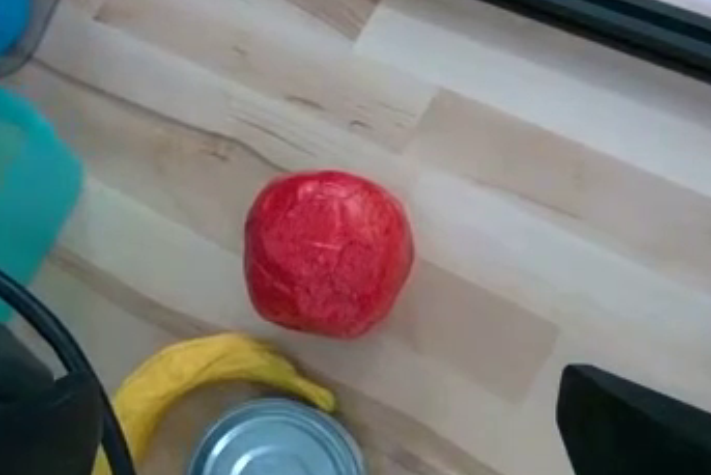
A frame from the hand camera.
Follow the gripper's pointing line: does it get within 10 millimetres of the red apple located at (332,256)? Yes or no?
No.
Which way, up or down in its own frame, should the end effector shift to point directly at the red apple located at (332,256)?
Down.
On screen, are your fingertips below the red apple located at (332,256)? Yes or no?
Yes.
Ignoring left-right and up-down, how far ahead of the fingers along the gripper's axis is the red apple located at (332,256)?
172 millimetres.
